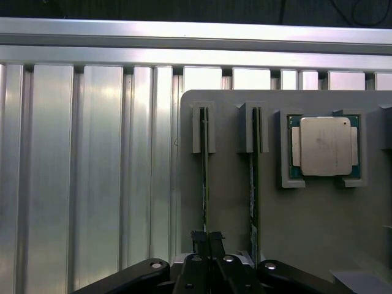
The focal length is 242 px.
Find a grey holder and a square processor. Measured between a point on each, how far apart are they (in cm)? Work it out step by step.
Grey holder: at (232, 207), depth ≈ 18.3 cm
Square processor: at (324, 145), depth ≈ 17.3 cm
Difference across the image ≈ 8.0 cm
Depth difference = 18.3 - 17.3 = 1.0 cm
Total distance = √(difference across the image² + depth difference²) = √(8.0² + 1.0²) = 8.1 cm
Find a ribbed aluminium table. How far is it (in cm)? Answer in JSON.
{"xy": [91, 171], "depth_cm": 19.1}
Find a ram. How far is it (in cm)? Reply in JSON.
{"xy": [204, 183], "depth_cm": 17.3}
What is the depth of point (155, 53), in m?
0.20
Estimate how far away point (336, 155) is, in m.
0.17
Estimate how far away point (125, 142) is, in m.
0.19
